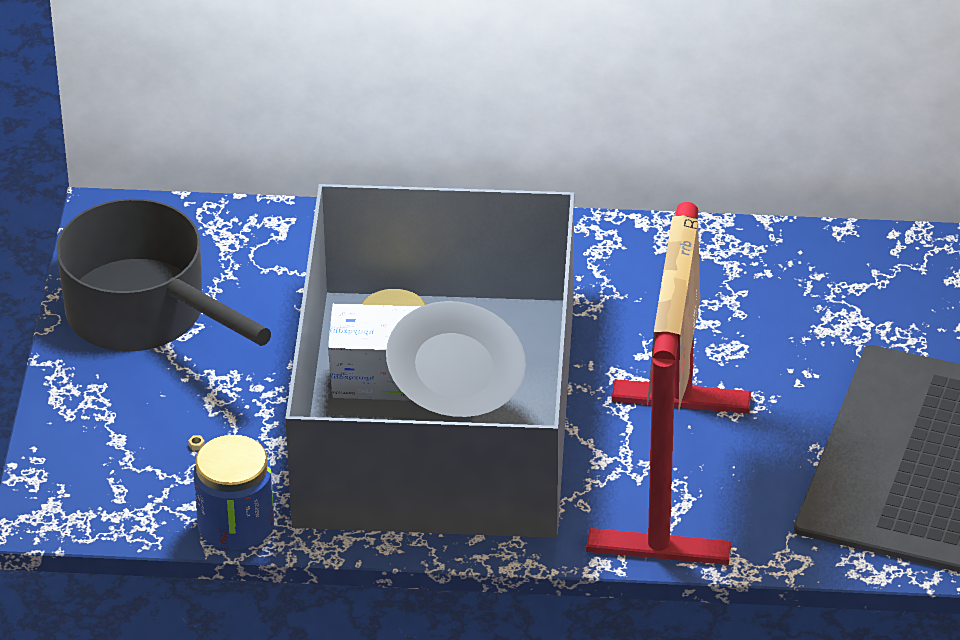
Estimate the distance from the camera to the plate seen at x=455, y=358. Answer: About 4.60 meters from the camera.
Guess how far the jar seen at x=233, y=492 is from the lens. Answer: Looks like 4.46 meters.
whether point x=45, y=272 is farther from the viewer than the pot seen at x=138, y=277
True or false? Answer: true
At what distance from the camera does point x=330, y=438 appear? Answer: About 4.44 meters from the camera.
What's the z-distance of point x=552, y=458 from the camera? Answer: I'd say 4.44 meters.
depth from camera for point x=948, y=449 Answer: About 4.61 meters.
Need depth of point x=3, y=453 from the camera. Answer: That's 5.66 meters.
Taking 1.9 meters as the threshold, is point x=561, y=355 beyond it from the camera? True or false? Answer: true
